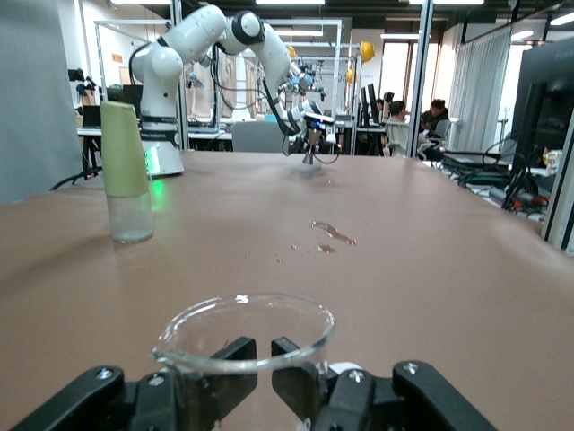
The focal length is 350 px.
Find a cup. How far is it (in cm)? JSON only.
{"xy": [244, 355], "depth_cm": 13.8}
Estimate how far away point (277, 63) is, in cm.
119.5
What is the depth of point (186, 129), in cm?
182.4
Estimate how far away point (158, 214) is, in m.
0.78
